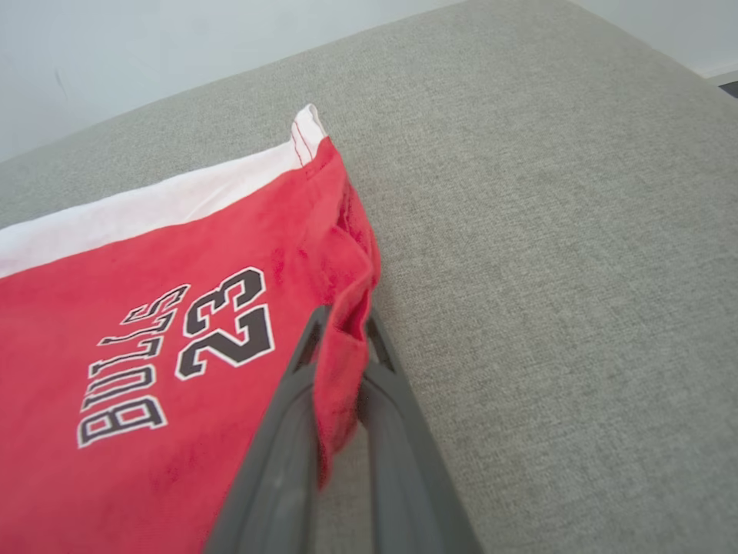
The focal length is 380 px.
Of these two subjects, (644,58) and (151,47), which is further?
(151,47)

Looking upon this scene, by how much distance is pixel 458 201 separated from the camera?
18.4cm

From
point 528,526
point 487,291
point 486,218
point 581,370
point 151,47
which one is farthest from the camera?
point 151,47

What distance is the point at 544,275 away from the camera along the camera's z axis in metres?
0.15

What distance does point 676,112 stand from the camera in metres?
0.20

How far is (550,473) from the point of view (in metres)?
0.11

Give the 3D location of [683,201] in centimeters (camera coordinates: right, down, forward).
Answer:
(13.1, -3.1, 16.0)

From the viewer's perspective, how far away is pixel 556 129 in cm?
20.7

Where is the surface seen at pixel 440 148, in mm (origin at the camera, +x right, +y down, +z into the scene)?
(39, -70, 213)

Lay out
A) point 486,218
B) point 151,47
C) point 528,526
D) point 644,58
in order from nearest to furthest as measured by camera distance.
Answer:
point 528,526 < point 486,218 < point 644,58 < point 151,47

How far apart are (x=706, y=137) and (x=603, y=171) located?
0.06 m

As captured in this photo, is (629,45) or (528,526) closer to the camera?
(528,526)

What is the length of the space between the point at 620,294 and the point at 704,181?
0.08 m

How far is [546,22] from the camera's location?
0.978ft

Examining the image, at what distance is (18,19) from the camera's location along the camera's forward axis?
38.5 centimetres

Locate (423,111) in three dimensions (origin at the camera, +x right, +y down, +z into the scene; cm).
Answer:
(3.4, -10.2, 24.2)

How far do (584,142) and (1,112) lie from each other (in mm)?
614

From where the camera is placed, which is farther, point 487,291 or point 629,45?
point 629,45

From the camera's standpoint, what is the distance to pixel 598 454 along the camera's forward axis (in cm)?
10.9

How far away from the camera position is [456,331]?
0.467ft

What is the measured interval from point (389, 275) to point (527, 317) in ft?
0.19

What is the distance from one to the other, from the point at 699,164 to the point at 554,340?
117mm

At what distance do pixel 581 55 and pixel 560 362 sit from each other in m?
0.23
